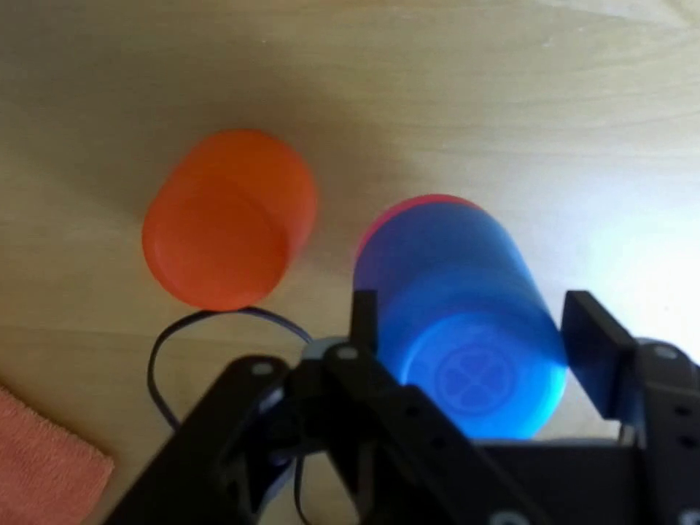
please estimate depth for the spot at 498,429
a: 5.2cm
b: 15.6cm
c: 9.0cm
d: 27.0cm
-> b
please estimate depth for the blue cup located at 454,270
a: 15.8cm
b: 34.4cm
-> a
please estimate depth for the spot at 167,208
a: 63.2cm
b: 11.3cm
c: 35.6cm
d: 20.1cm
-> d
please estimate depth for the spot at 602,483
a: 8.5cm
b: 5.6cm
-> a
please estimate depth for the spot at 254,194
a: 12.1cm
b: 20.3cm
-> b
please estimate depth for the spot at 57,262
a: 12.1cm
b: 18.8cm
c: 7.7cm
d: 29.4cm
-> d
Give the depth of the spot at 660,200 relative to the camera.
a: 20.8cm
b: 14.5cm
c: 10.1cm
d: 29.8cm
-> d
